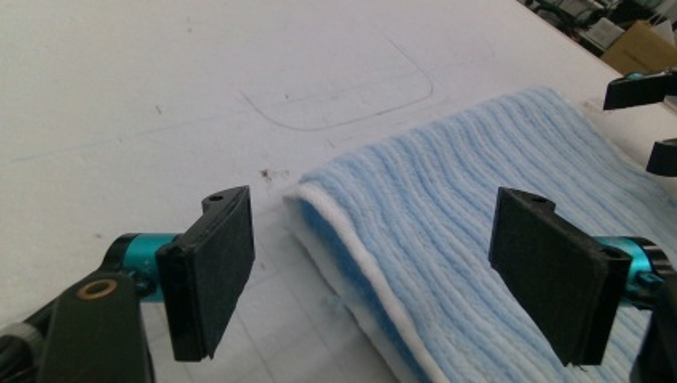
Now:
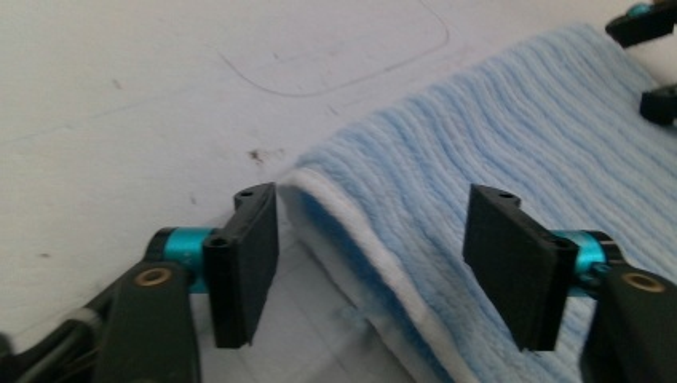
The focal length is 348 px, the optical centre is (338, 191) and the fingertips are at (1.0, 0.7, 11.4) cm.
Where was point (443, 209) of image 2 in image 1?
[415, 226]
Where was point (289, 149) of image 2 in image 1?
[293, 171]
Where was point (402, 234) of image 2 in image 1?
[380, 240]
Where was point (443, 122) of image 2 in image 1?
[420, 158]
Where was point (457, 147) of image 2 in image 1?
[431, 179]
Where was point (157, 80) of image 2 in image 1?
[190, 109]
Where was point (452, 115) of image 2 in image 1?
[428, 154]
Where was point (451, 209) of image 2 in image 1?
[421, 227]
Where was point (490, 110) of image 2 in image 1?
[462, 153]
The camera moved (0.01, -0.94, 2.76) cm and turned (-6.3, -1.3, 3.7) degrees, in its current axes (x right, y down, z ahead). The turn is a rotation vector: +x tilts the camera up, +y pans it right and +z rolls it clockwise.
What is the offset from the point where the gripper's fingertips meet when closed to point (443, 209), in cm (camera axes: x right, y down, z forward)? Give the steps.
In image 1: (415, 226)
Lens distortion: small
With the camera's turn undone = (415, 226) rotated by (6.3, 1.3, -3.7) degrees = (424, 182)
Disparity in y = 182 - 209 = -27 px
Pixels from centre = 182 - 191 = -9 px
Depth = (focal length × move down - pixels from centre × move ahead) / disparity = (348 × (-0.94) - (-9) × 2.76) / (-27) = (-327.12 - (-24.84)) / (-27) = -302.28 / (-27) = 11.2 cm
Right of the camera = (x - centre x) × depth / focal length = (443 - 338) × 11.2 / 348 = 3.4 cm
Down from the camera = (y - centre y) × depth / focal length = (209 - 191) × 11.2 / 348 = 0.6 cm
From the fingertips = (right, down, depth) - fingertips = (3.4, 0.6, 11.2) - (1.0, 0.7, 11.4) = (2.4, -0.1, -0.2) cm
Is that point where the fingertips would close? maybe
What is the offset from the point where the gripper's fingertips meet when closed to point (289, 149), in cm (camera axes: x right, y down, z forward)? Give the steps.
In image 1: (293, 171)
Lens distortion: small
With the camera's turn undone = (293, 171) rotated by (6.3, 1.3, -3.7) degrees = (298, 135)
Disparity in y = 135 - 149 = -14 px
Pixels from centre = 135 - 191 = -56 px
Depth = (focal length × move down - pixels from centre × move ahead) / disparity = (348 × (-0.94) - (-56) × 2.76) / (-14) = (-327.12 - (-154.56)) / (-14) = -172.56 / (-14) = 12.3 cm
Right of the camera = (x - centre x) × depth / focal length = (289 - 338) × 12.3 / 348 = -1.7 cm
Down from the camera = (y - centre y) × depth / focal length = (149 - 191) × 12.3 / 348 = -1.5 cm
From the fingertips = (right, down, depth) - fingertips = (-1.7, -1.5, 12.3) - (1.0, 0.7, 11.4) = (-2.7, -2.2, 0.9) cm
Is that point where the fingertips would close? no
